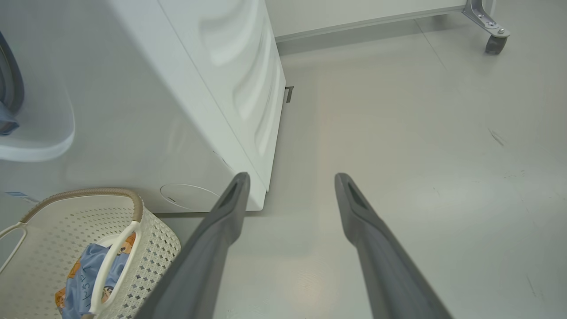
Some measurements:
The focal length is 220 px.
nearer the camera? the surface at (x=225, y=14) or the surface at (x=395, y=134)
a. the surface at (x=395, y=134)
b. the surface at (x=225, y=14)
b
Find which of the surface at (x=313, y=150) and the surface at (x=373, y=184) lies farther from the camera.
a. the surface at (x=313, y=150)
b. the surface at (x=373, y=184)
a
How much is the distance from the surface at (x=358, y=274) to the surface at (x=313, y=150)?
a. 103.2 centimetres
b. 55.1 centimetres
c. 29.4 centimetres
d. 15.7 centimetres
c
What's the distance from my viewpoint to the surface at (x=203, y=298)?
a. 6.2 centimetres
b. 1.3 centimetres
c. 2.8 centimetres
a
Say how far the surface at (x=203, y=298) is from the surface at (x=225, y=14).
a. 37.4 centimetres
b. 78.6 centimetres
a
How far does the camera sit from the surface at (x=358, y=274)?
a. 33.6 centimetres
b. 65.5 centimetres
a
